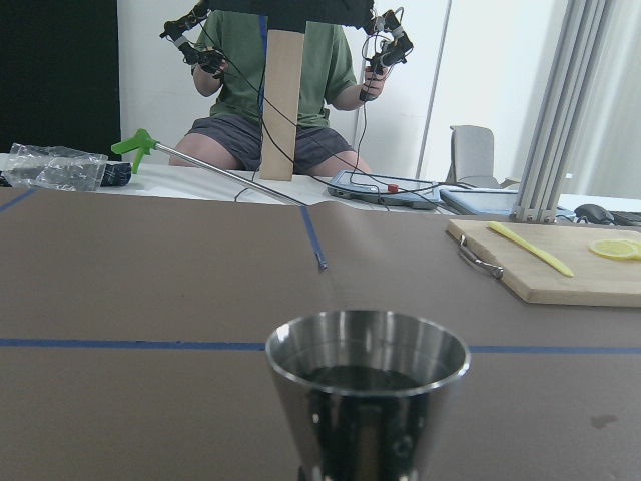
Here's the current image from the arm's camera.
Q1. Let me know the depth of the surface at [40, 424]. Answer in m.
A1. 0.273 m

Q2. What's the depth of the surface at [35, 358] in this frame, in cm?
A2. 32.9 cm

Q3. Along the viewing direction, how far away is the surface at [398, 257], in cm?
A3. 58.5 cm

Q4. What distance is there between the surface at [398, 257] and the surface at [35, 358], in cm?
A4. 39.9 cm

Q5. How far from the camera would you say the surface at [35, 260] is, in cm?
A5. 47.6 cm

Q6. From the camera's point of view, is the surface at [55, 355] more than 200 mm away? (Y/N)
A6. Y

